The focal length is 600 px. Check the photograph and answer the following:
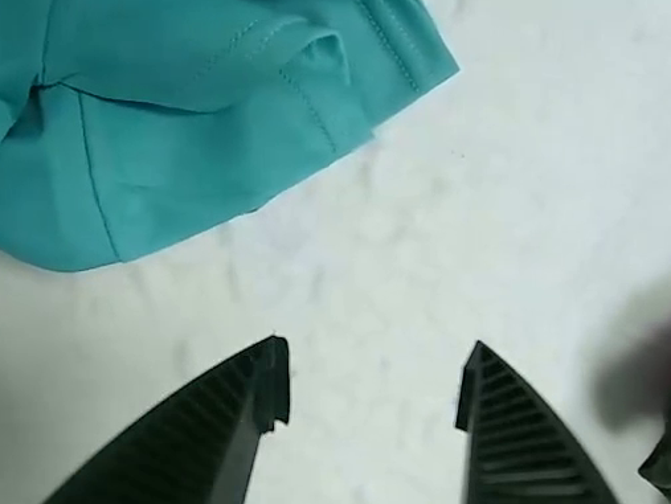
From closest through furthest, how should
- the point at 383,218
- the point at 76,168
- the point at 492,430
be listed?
the point at 492,430, the point at 76,168, the point at 383,218

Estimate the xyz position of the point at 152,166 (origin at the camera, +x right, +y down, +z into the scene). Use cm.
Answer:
(-6.1, -2.9, 20.0)

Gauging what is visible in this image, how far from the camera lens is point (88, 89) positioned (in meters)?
0.192

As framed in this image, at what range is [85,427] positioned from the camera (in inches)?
9.65

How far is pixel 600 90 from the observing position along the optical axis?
0.734 ft

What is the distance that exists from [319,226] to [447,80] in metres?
0.071

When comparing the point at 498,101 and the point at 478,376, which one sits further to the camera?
the point at 498,101

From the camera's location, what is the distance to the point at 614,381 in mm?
247

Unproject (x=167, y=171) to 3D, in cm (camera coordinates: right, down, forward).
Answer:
(-5.7, -2.7, 20.2)

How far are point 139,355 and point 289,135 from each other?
0.108 meters

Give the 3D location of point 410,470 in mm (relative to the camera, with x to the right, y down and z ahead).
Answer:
(32, 93, 253)

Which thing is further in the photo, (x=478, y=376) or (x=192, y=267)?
(x=192, y=267)

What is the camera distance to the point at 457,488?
256 millimetres

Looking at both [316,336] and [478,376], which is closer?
[478,376]

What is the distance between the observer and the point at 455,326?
0.789 feet

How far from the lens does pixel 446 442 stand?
251 millimetres

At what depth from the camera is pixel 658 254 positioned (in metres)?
0.237

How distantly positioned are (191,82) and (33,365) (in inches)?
5.24

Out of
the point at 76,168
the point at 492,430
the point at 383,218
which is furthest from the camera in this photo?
the point at 383,218

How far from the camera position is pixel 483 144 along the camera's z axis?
0.227 meters

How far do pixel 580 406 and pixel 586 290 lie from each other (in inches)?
1.98

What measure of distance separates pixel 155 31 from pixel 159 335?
0.376 feet

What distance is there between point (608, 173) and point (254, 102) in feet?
0.441
